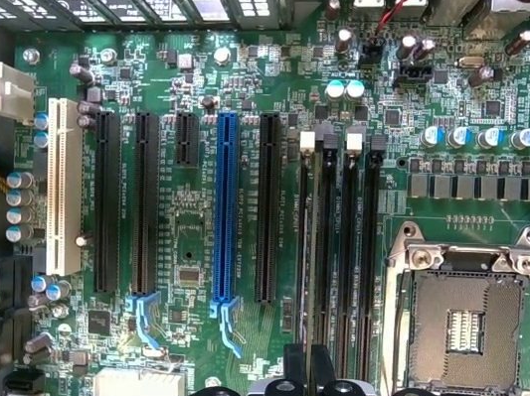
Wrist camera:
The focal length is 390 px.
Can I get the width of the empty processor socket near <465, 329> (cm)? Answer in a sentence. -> My estimate is 4.8 cm.
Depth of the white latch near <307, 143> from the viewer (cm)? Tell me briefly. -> Roughly 17.3 cm from the viewpoint.
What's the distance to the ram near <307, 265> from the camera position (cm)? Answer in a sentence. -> It's about 19.1 cm away.
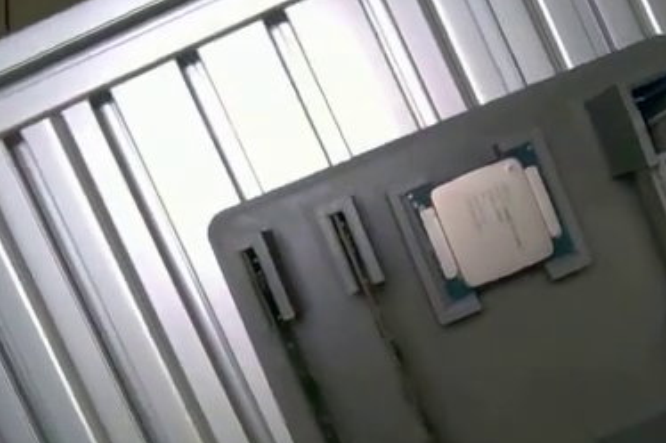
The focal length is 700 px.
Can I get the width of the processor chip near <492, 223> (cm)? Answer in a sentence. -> My estimate is 3.7 cm.
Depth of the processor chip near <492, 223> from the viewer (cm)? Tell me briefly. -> Roughly 27.1 cm from the viewpoint.
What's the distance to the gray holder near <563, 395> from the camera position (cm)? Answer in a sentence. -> It's about 28.6 cm away.
